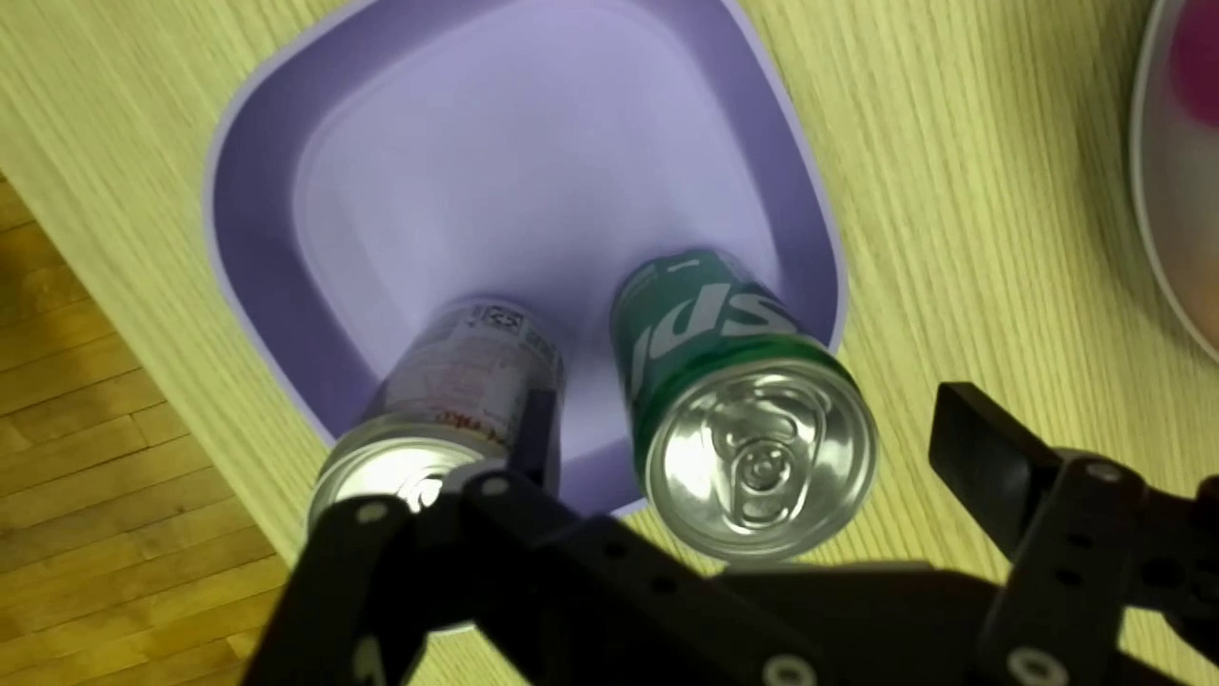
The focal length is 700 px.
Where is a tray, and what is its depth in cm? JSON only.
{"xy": [476, 146], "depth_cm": 23.8}
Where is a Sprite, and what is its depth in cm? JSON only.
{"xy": [750, 417], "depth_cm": 15.7}
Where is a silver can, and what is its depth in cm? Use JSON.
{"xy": [442, 422], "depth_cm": 16.3}
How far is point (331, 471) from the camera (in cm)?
15.6
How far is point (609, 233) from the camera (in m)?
0.247
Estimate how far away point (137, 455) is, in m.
1.100
